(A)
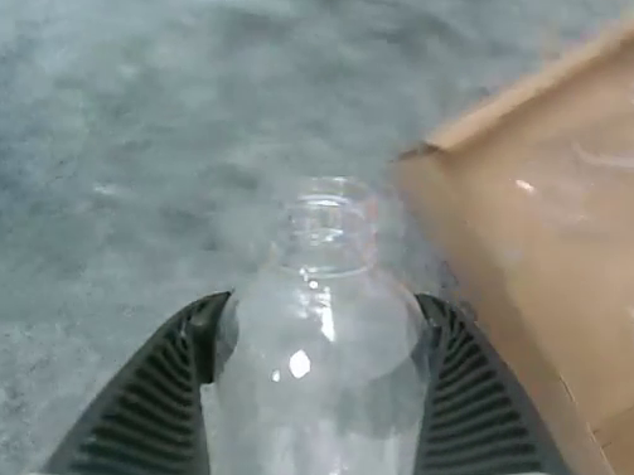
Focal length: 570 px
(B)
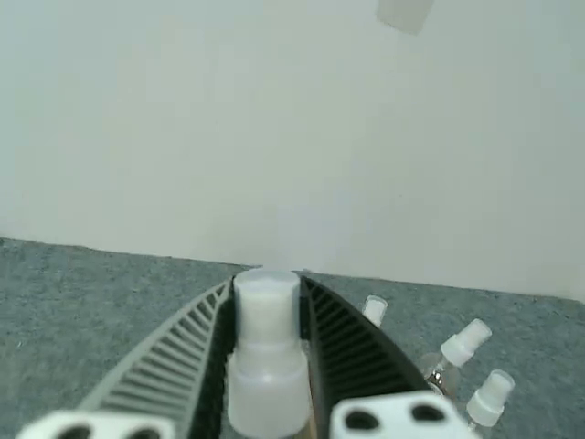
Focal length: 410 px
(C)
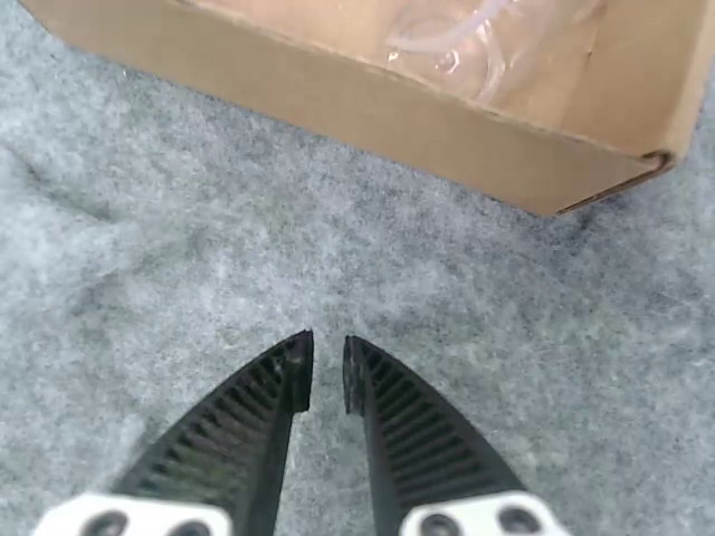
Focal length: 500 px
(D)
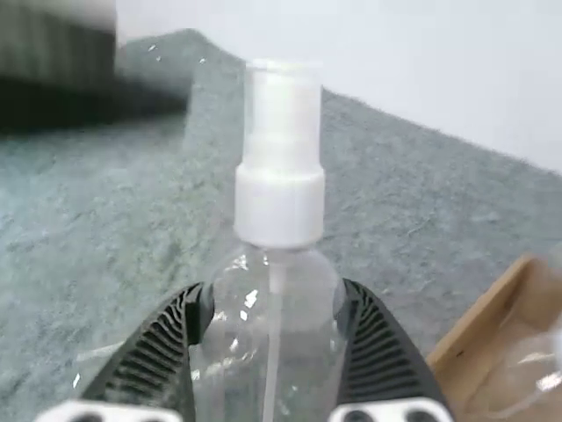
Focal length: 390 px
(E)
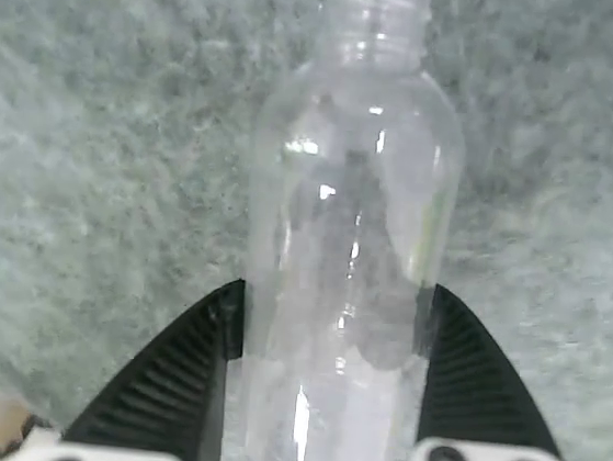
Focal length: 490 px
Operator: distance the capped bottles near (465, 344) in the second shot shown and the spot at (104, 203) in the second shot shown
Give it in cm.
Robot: 42.8
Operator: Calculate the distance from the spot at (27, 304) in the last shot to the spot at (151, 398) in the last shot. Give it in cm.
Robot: 10.5
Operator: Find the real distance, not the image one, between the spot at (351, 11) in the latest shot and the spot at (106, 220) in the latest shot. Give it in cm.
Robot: 9.4
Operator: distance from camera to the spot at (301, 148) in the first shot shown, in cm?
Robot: 22.5
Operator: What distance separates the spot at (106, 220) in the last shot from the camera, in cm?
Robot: 15.3
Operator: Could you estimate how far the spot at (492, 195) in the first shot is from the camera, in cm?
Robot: 24.0
